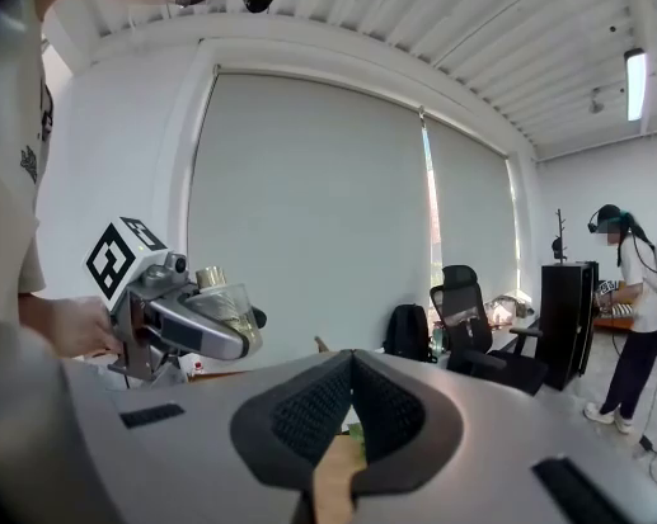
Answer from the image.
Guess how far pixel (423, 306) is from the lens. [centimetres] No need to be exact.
It's 150 cm away.
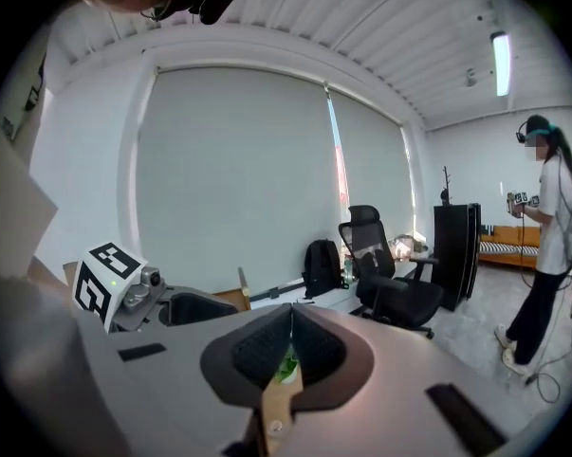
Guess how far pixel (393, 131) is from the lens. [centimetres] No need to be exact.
It's 184 cm away.
